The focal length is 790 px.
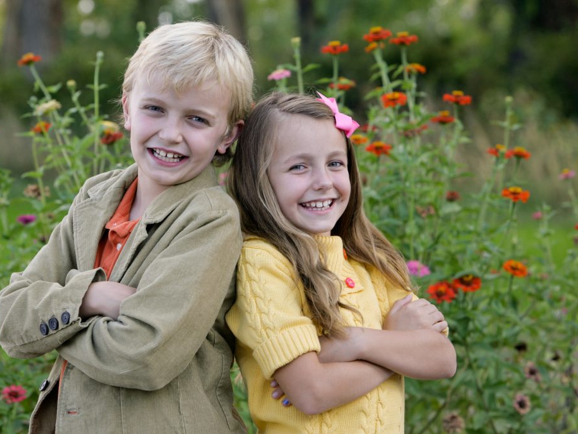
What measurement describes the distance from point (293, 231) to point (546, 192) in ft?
22.9

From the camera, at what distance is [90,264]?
205 centimetres

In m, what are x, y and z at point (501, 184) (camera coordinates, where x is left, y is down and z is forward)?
(-1.00, -0.15, 3.73)

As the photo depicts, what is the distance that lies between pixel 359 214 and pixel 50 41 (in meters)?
12.3

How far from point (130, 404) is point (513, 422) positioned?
1.73 m

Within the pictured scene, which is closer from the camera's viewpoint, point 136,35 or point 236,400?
point 236,400

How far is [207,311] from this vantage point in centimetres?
190

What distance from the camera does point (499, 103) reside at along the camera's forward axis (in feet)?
33.9

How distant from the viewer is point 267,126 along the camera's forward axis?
219 cm

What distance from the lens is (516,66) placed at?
12.4 m

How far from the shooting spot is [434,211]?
3.25m

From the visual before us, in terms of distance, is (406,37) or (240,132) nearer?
(240,132)

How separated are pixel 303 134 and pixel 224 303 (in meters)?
0.51

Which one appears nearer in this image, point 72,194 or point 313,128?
point 313,128

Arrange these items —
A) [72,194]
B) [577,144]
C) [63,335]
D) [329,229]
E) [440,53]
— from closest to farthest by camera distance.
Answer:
[63,335]
[329,229]
[72,194]
[577,144]
[440,53]

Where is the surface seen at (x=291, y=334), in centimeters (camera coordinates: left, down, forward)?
(-1, 29, 196)

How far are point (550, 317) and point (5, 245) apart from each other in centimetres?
235

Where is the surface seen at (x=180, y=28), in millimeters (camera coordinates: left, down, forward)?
(290, -504, 2106)

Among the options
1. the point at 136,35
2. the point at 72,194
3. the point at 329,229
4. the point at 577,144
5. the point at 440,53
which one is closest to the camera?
the point at 329,229

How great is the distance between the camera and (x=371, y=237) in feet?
7.91

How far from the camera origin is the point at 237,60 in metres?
2.10

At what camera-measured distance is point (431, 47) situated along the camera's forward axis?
39.6 feet

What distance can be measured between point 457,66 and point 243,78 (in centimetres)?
1002
